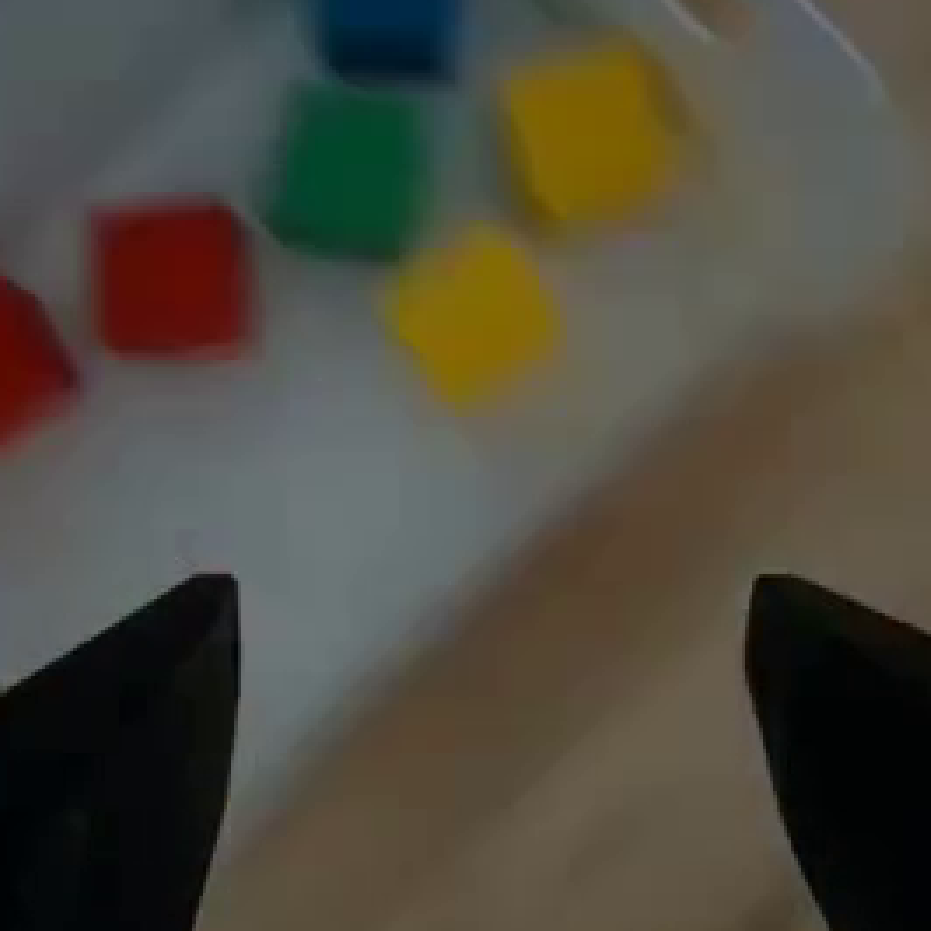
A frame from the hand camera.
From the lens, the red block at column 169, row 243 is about 9.2 in away.
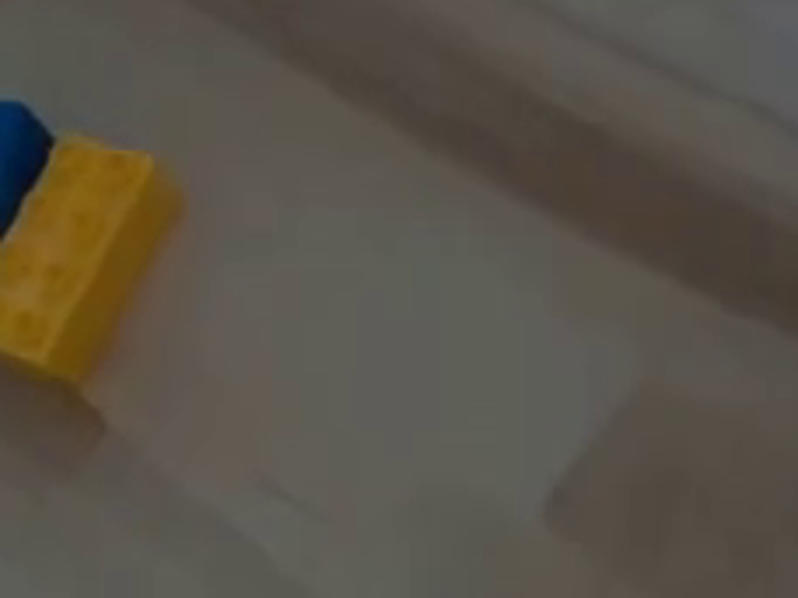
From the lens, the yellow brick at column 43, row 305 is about 11.7 in away.
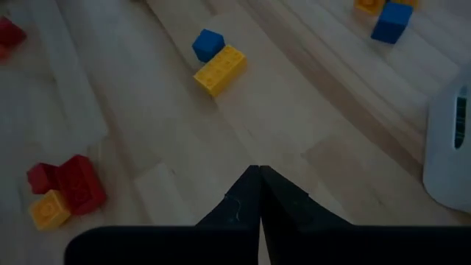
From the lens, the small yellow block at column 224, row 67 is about 11.7 in away.
